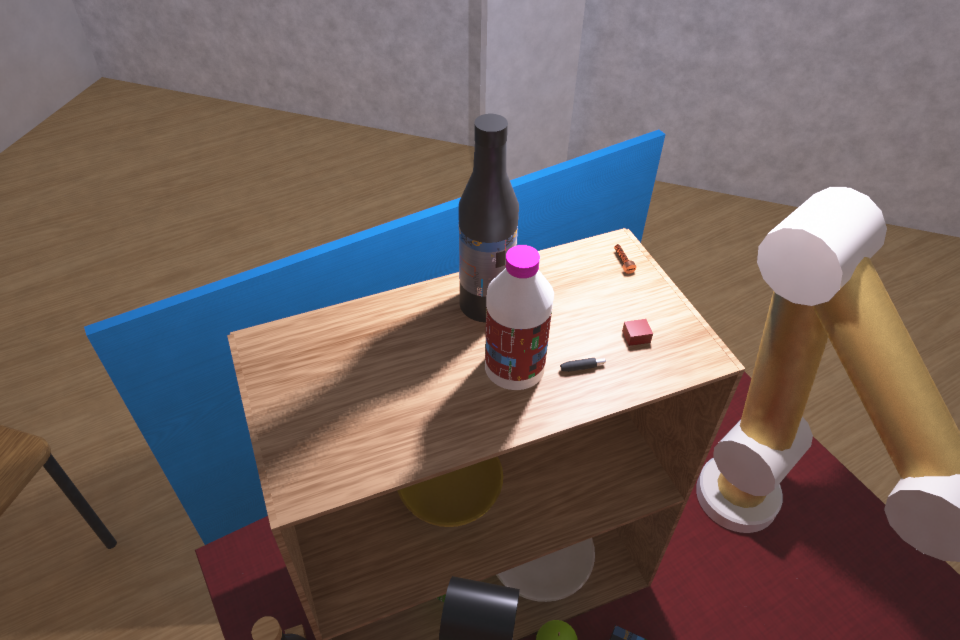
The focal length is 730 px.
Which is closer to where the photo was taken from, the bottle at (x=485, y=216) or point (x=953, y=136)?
the bottle at (x=485, y=216)

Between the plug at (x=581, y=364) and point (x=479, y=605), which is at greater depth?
the plug at (x=581, y=364)

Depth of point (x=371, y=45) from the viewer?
3071 mm

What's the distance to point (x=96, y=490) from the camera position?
2072 mm

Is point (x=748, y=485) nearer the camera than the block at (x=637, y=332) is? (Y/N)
N

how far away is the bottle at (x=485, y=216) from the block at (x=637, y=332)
212 mm

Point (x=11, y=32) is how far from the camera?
3111 mm

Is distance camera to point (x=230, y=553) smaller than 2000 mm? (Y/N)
Y

